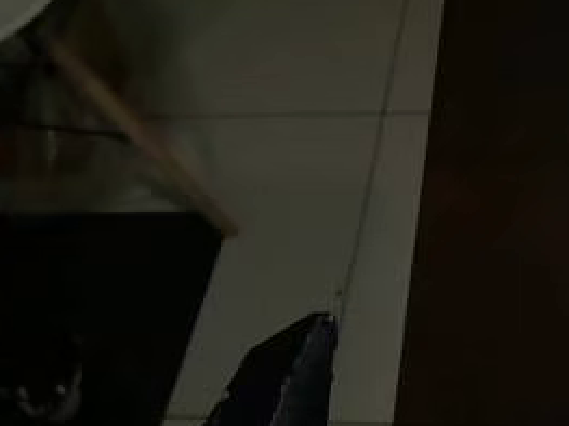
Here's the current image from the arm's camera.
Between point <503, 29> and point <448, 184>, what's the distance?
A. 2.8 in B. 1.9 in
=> A.
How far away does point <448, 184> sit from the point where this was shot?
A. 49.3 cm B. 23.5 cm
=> B.
